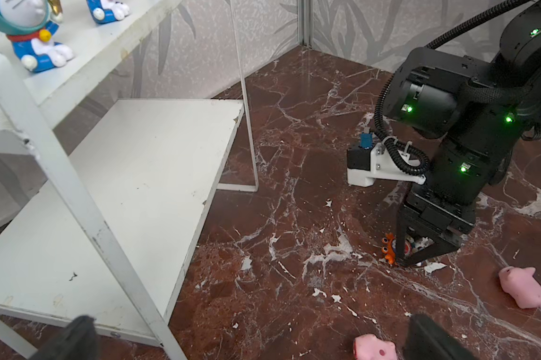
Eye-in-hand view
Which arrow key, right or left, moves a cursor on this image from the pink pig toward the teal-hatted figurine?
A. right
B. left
B

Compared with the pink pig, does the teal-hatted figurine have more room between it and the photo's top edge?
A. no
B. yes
A

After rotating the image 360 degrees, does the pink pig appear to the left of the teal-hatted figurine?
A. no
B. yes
A

